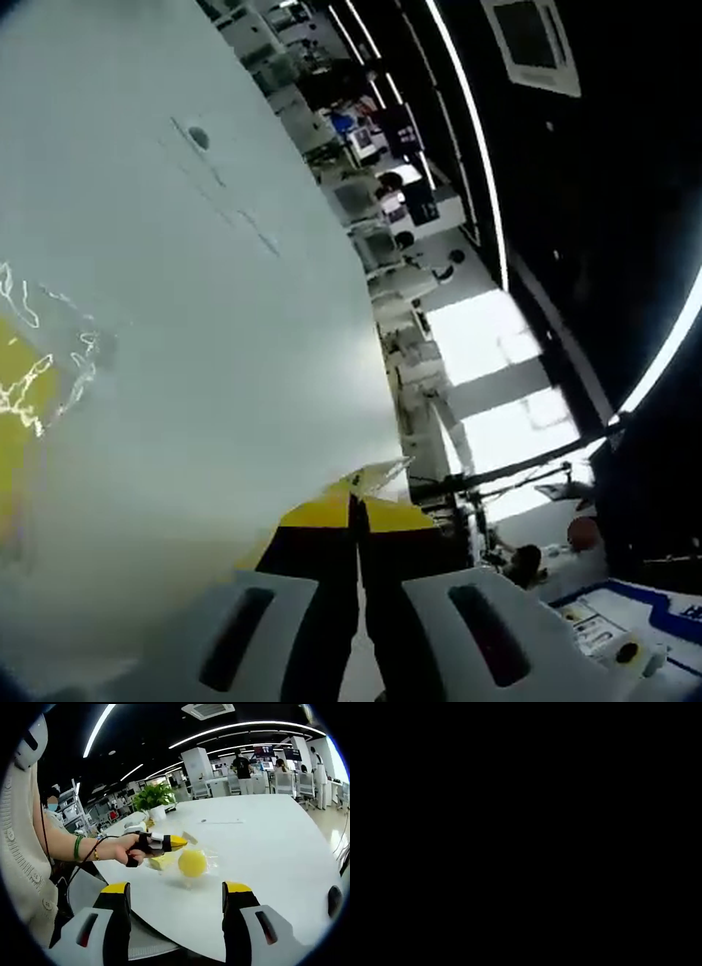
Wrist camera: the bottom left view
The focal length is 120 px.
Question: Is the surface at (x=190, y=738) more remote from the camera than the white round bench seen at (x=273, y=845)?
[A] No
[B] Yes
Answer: B

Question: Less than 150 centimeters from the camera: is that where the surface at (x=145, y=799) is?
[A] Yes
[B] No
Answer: A

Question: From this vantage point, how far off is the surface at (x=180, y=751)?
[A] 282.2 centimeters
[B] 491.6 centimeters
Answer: B

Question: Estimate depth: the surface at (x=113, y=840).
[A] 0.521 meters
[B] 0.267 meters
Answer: B

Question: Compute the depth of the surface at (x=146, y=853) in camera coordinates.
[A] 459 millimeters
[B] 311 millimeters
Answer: B

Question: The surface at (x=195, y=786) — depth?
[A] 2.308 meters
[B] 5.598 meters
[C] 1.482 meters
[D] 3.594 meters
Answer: D

